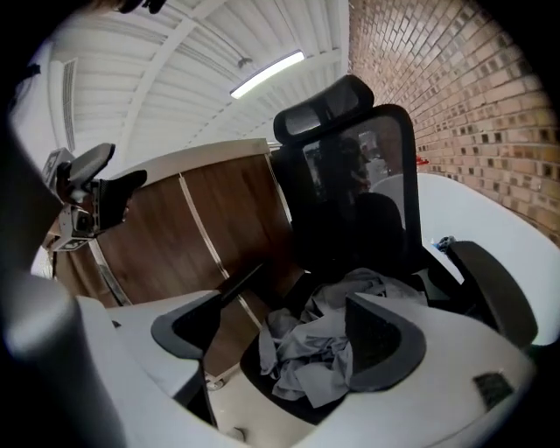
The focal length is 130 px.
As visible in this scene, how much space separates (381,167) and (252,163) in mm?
460

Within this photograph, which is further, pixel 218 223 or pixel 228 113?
pixel 228 113

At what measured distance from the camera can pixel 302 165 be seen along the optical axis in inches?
18.41

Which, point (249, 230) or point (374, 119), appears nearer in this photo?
point (374, 119)

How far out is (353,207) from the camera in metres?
0.40

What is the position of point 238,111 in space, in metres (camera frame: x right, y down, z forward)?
(-1.012, -2.556, 2.269)

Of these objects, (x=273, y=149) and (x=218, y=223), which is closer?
(x=218, y=223)

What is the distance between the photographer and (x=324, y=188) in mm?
444

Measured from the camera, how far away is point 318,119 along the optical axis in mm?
373

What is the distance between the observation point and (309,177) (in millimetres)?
466

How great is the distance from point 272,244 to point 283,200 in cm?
20.3

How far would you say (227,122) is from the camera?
2.52 metres

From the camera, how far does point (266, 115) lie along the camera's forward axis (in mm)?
2891

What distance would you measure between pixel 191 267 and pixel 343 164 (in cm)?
60.7

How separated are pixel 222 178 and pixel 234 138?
4291mm

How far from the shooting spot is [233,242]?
0.47 m

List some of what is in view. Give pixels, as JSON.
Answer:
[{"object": "cloth", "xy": [329, 350]}]

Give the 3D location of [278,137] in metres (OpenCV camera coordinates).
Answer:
(-0.021, -0.341, 0.446)
